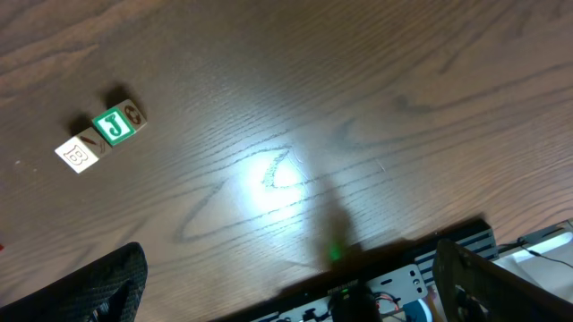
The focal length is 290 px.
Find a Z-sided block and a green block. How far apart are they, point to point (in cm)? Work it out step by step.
Z-sided block: at (86, 148), depth: about 28.2 cm
Green block: at (112, 124), depth: about 27.4 cm
Offset across the image: about 3.8 cm
Depth offset = 28.2 - 27.4 = 0.8 cm
Total distance = sqrt(offset across the image^2 + depth offset^2) = sqrt(3.8^2 + 0.8^2) = 3.9 cm
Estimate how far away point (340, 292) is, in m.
0.389
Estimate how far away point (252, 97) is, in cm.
29.8
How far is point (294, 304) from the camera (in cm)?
40.5
